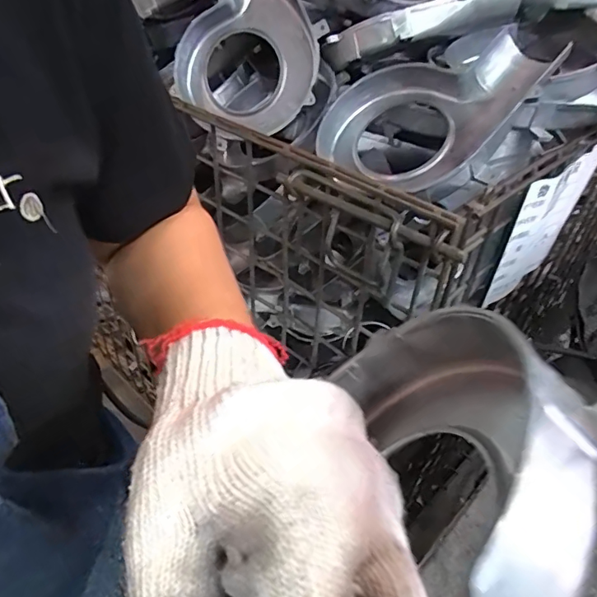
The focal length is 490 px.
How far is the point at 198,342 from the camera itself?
0.20m

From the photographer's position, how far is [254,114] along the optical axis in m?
0.56

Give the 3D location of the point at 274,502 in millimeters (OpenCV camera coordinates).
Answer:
(-6, 55, 131)

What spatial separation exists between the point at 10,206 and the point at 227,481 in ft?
0.38

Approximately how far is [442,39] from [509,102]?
15.3cm

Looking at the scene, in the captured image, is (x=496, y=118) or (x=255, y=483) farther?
(x=496, y=118)

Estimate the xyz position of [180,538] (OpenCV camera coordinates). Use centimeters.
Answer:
(-3.4, 7.0, 14.3)

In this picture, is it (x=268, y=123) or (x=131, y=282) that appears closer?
(x=131, y=282)

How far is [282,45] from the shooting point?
0.53 metres

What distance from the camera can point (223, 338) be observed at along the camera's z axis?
20.3cm

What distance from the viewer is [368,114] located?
48.0cm

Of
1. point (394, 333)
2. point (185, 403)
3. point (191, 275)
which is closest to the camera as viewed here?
point (185, 403)

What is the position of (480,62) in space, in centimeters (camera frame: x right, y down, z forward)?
(15.9, -20.6, 43.0)

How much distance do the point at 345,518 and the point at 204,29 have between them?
53.9 cm

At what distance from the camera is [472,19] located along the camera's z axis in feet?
1.68

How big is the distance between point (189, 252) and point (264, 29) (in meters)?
0.36

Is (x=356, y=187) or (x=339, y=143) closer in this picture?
(x=356, y=187)

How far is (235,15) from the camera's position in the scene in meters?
0.53

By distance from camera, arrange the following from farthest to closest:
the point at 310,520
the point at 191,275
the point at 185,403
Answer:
the point at 191,275
the point at 185,403
the point at 310,520

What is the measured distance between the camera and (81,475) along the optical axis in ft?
0.81

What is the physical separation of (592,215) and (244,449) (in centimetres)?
81.1

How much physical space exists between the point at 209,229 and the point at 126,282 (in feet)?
0.23

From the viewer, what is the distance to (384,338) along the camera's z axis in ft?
0.70
